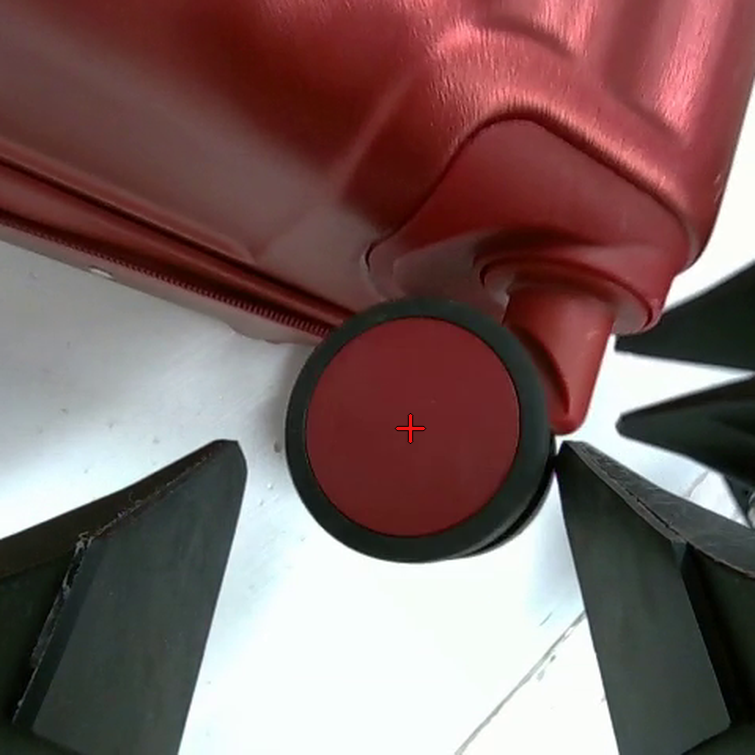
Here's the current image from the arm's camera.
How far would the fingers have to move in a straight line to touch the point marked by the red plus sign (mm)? 18 mm
